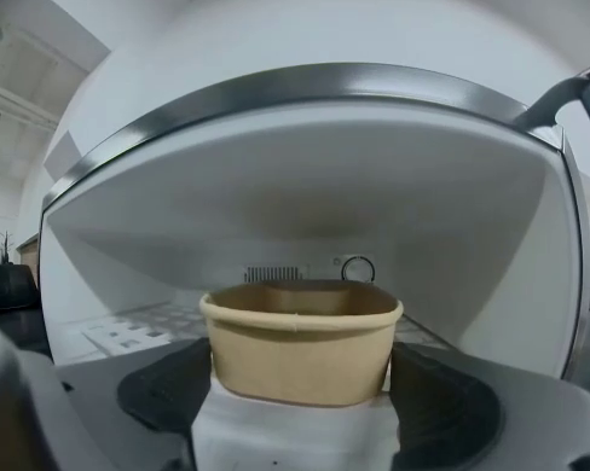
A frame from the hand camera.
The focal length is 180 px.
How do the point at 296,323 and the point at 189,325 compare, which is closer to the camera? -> Looks like the point at 296,323.
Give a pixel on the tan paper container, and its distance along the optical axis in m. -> 300,338, 0.06 m
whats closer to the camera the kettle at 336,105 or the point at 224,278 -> This image doesn't seem to have a kettle in it.
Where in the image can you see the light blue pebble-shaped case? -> This photo doesn't show any light blue pebble-shaped case.
